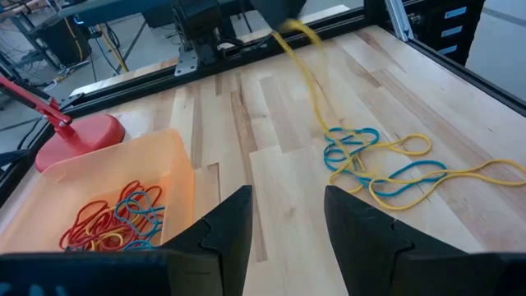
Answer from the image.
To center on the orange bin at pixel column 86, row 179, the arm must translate left.
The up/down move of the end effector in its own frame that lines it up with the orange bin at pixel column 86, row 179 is 10.6 cm down.
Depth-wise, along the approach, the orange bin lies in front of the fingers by 23.0 cm.
